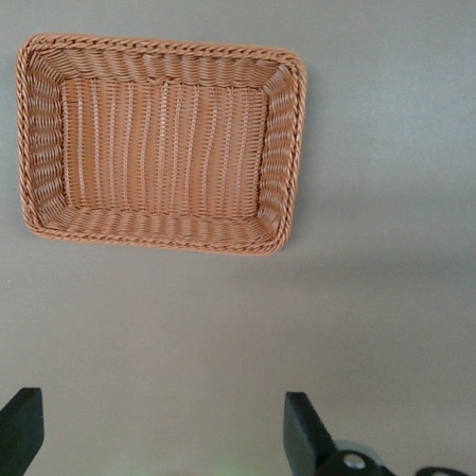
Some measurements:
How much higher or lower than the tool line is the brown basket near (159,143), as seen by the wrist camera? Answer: 18.3 cm up
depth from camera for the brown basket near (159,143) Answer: 55.6 cm
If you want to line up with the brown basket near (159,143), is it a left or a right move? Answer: Left
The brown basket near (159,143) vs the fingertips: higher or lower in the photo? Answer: Higher
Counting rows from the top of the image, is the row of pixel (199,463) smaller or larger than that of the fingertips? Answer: Larger
